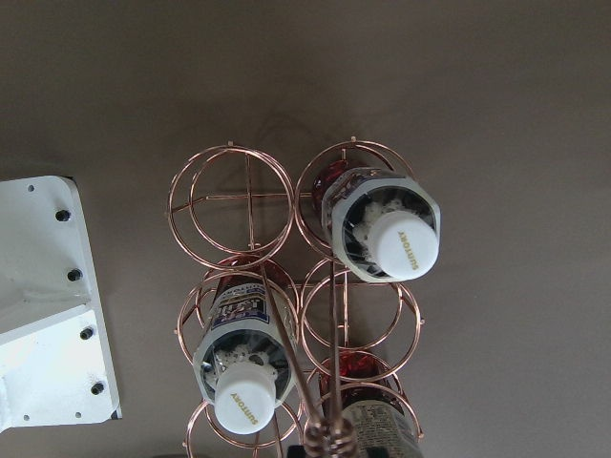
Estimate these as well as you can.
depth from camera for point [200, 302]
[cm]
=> about 44.9cm
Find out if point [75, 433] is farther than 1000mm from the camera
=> nope
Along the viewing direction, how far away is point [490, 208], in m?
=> about 0.409m
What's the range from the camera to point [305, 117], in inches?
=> about 16.2in
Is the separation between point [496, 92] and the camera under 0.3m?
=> nope
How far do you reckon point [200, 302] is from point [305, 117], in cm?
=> about 21.1cm
